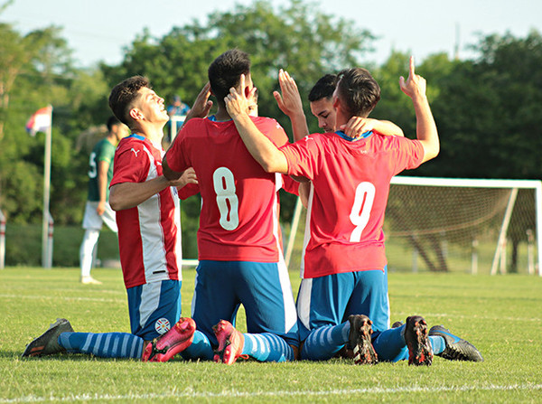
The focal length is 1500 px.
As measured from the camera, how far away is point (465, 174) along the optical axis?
68.9 m

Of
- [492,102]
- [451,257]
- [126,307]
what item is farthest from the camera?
[492,102]

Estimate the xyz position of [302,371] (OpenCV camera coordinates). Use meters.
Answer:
(0.17, 0.92, 8.17)

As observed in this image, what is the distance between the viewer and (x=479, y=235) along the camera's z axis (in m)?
51.3

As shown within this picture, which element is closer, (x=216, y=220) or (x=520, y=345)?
(x=216, y=220)

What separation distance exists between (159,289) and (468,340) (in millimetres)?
3604

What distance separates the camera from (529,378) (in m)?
8.20

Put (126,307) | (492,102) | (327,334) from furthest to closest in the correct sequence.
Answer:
(492,102), (126,307), (327,334)

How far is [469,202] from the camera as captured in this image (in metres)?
48.9

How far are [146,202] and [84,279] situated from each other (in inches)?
570

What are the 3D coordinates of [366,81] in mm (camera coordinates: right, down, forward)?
(583, -735, 9203)

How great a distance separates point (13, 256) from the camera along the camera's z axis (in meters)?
61.2

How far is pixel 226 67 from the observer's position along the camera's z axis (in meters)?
8.84

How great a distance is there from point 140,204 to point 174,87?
69.0m

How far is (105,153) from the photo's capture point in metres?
23.2

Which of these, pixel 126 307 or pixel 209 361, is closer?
pixel 209 361

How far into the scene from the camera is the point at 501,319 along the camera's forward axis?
52.9 feet

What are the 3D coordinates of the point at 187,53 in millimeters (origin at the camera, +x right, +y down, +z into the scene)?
(-4393, -7788, 79062)

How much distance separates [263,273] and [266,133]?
836 millimetres

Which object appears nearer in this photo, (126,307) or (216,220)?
(216,220)

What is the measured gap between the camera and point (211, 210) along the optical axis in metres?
8.98

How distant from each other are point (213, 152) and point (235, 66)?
1.72 ft

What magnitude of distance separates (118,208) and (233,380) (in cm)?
242
